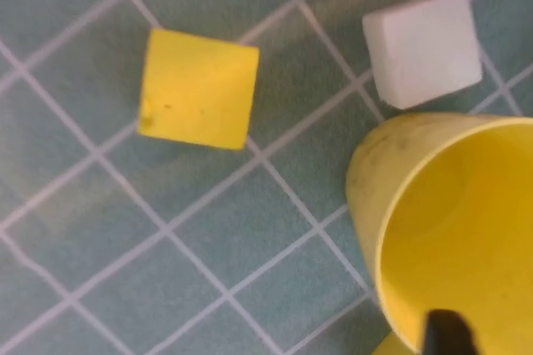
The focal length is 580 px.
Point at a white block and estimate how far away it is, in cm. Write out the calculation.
Pixel: (423, 47)
Opposite edges: (371, 66), (476, 32)
Size in the image = √((476 - 371)² + (66 - 32)²) = 110 px
Actual size ≈ 4.1 cm
Depth = focal length · actual size / size in the image = 580 · 4.1 / 110 = 21.6 cm
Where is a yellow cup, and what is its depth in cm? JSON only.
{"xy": [491, 240], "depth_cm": 22.2}
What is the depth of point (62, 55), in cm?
22.9
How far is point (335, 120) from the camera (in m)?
0.25
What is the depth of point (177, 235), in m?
0.25
